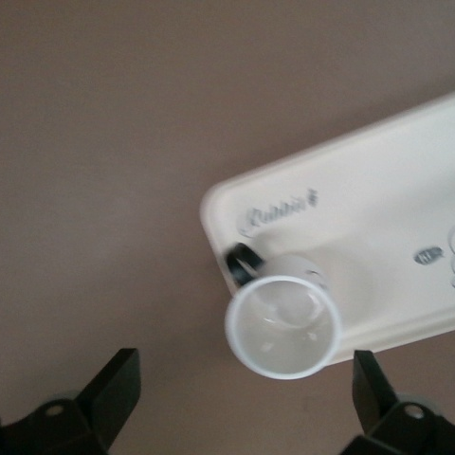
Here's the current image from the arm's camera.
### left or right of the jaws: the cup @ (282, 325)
right

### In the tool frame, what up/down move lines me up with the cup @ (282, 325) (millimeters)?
down: 57 millimeters

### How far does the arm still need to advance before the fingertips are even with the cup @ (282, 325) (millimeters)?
221 millimeters

